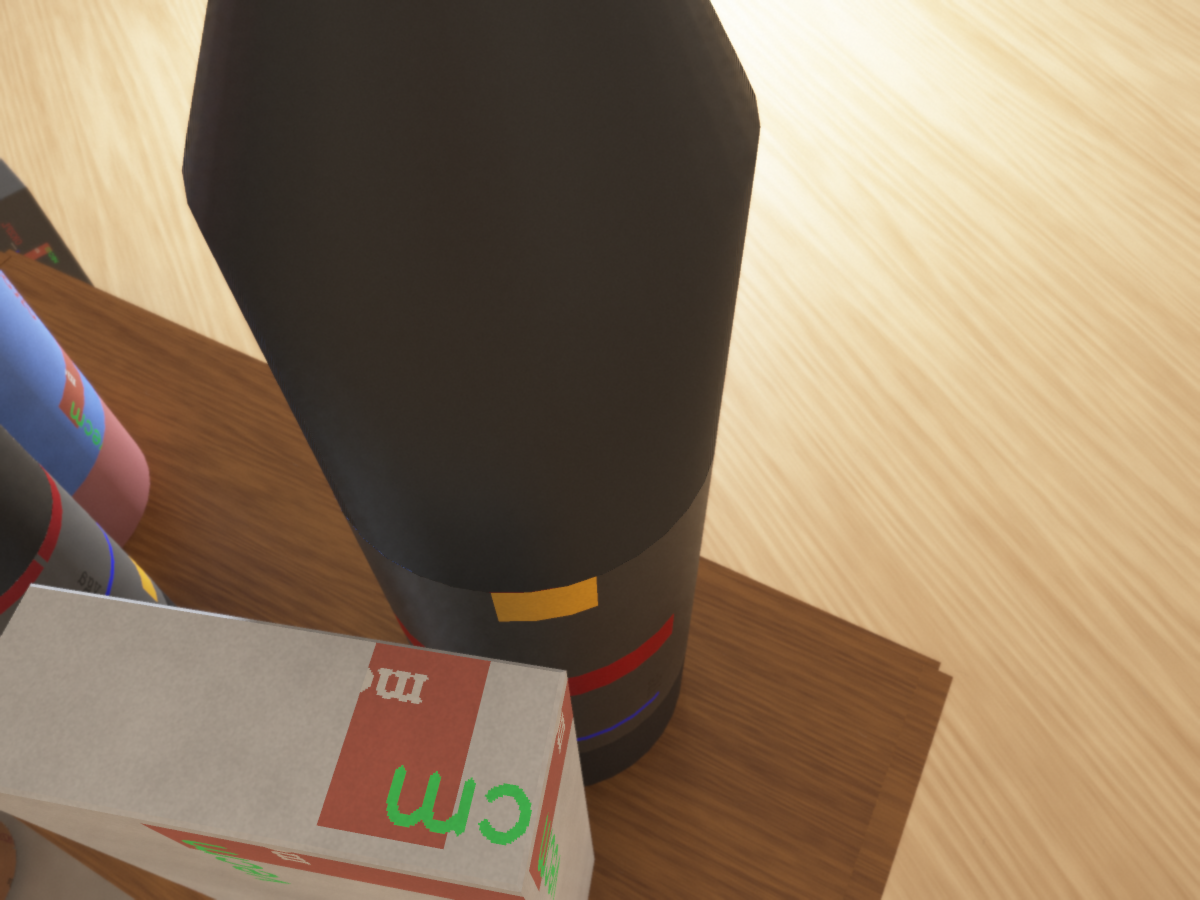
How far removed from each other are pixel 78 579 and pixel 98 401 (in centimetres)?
12.5

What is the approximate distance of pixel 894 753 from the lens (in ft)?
1.033

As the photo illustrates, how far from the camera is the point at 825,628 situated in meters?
0.341

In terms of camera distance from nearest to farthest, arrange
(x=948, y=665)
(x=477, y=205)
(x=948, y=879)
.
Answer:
(x=477, y=205) → (x=948, y=879) → (x=948, y=665)

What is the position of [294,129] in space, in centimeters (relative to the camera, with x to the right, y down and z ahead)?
(-3.6, -3.8, 11.0)

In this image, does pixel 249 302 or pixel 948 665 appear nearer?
pixel 249 302

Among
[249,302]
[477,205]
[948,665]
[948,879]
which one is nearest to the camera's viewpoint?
[477,205]

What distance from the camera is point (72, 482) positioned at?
1.088 ft

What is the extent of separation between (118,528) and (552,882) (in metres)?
0.261

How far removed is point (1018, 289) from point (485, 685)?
110.2 centimetres

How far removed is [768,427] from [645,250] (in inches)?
35.20

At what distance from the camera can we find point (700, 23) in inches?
4.83

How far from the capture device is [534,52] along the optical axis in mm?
105

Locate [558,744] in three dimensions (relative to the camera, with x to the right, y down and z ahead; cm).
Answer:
(-0.7, 5.1, 16.0)

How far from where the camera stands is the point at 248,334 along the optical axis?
3.571ft

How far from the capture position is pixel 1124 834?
761mm

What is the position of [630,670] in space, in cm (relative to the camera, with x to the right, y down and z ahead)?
(0.8, 5.7, 23.8)

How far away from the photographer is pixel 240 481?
38.3 cm

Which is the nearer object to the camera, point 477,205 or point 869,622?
point 477,205

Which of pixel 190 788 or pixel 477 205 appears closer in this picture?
pixel 477 205

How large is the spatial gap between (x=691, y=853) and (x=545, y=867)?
5.93 inches

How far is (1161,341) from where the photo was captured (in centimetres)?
105.1

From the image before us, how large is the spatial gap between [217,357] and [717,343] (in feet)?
1.081
